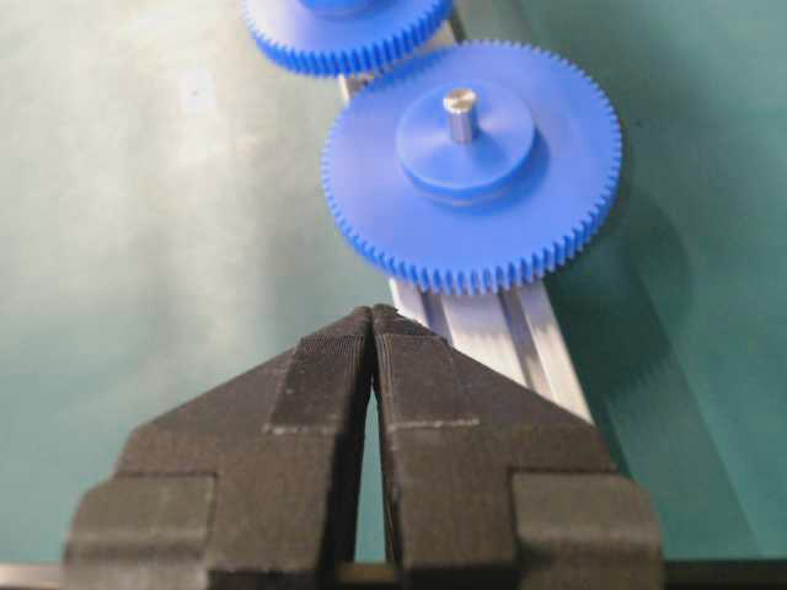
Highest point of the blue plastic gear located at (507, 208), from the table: 61 mm
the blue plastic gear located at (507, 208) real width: 116 mm
